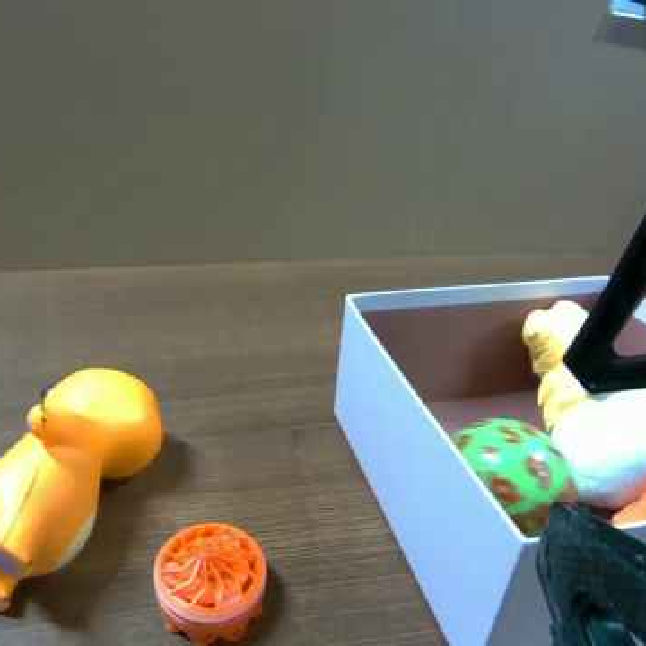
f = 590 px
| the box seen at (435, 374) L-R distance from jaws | Right by 11.9 centimetres |
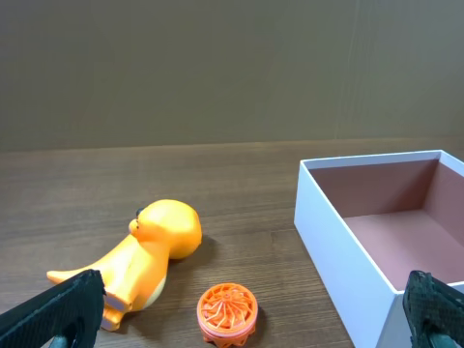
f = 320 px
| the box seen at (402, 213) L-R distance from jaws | Right by 20.1 centimetres |
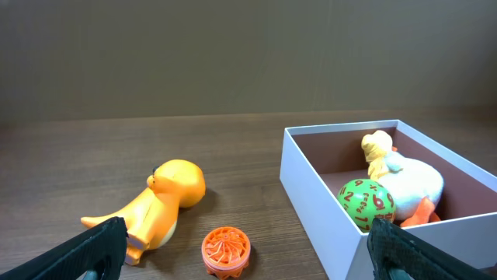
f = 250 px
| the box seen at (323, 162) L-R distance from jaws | Right by 11.9 centimetres |
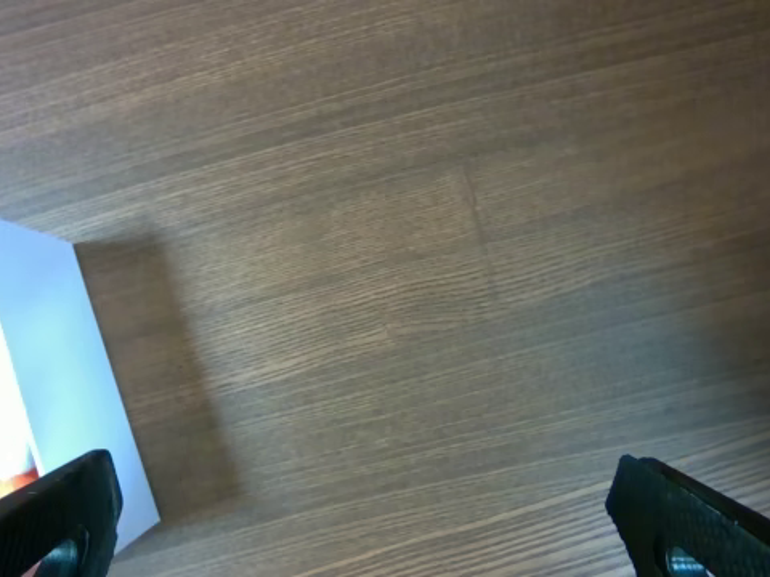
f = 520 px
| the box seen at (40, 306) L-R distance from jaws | Left by 18.8 centimetres |
